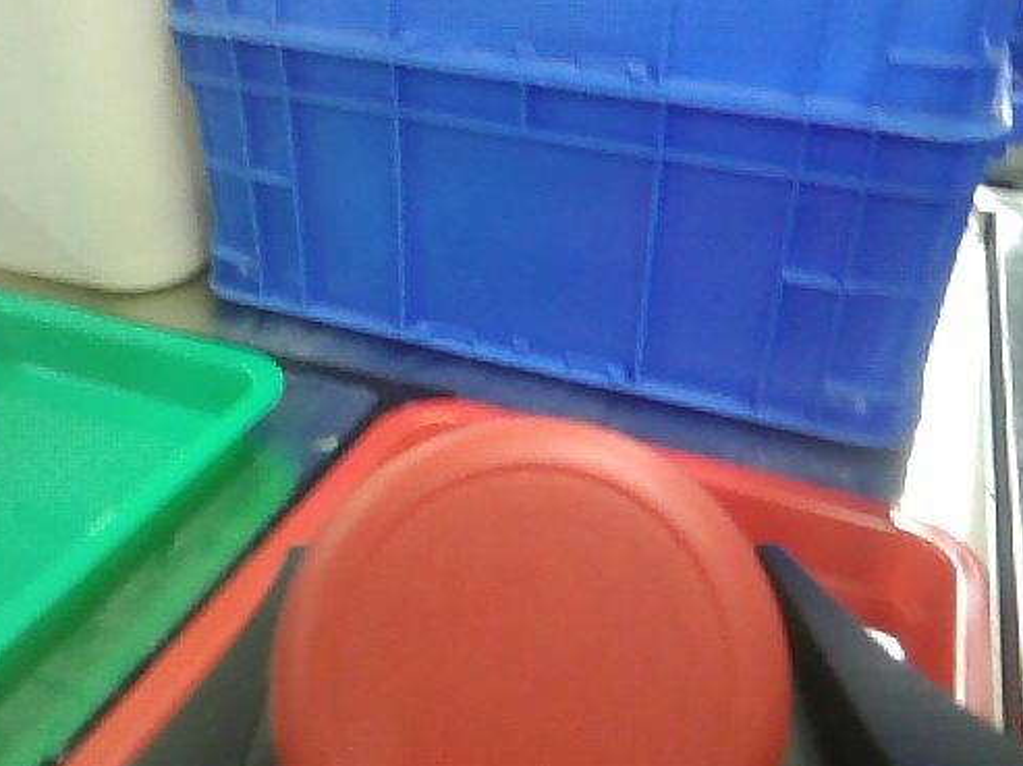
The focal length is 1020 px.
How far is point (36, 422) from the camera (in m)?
0.511
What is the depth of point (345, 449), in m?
0.502
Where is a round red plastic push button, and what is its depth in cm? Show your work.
Pixel: (532, 657)
Edge pixels: (277, 648), (785, 648)
Size in pixels = 785 - 277 = 508 px
Physical size ≈ 4.0 cm
Depth = focal length · physical size / size in pixels = 1020 · 4.0 / 508 = 8.0 cm
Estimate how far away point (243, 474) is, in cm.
48.1
